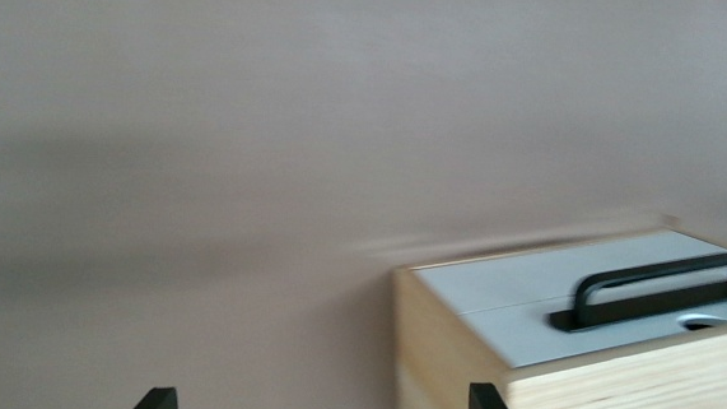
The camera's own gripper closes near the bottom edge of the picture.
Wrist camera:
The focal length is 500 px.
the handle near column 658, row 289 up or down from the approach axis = down
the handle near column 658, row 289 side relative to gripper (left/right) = right
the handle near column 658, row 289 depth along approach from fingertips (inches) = 9
